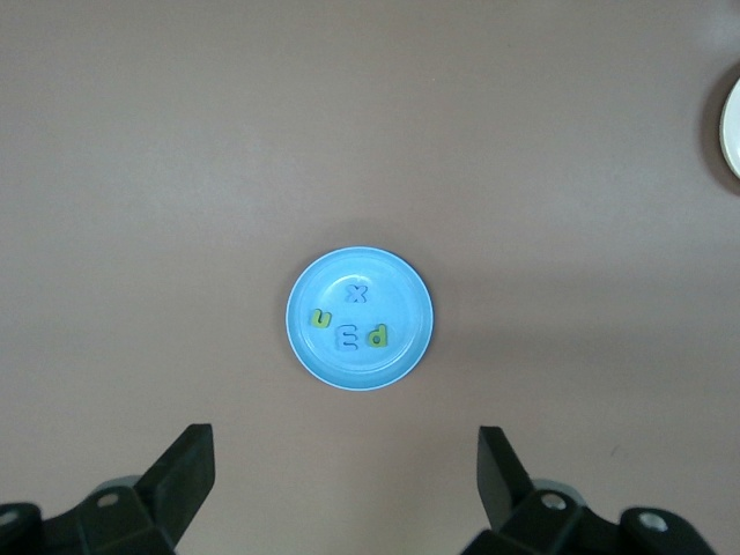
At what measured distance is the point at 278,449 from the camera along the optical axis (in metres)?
0.655

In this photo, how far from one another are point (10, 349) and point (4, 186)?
227 mm

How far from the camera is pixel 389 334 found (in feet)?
2.077

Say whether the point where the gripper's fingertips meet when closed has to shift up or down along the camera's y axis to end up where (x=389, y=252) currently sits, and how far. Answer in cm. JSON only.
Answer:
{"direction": "up", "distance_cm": 10.4}

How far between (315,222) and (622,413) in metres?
0.530

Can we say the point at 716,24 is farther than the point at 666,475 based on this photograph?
No

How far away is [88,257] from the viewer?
615mm

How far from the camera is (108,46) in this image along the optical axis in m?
0.583

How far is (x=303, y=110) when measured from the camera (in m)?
0.599

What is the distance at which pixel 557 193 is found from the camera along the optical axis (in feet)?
2.034

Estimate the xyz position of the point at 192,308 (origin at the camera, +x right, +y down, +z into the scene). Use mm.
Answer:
(-254, 36, 627)

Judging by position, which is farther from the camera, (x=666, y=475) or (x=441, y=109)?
(x=666, y=475)

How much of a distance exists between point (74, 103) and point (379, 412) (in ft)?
1.944

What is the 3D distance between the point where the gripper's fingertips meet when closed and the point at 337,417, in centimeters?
50.7

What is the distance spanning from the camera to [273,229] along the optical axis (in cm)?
61.7

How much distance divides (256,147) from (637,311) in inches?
23.07

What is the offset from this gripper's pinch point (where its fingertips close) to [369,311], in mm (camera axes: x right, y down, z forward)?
(4, -21, 465)

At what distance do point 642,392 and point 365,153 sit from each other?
53.2 centimetres

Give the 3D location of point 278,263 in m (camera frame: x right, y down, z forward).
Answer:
(-0.133, -0.027, 0.622)

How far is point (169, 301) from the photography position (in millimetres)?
625

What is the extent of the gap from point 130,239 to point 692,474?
89.3 cm

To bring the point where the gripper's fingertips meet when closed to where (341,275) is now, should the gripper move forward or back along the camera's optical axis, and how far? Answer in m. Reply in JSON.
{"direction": "forward", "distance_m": 0.458}

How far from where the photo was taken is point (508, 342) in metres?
0.644

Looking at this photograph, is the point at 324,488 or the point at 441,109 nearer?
the point at 441,109

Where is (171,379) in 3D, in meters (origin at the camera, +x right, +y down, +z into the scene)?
(-0.289, 0.140, 0.639)
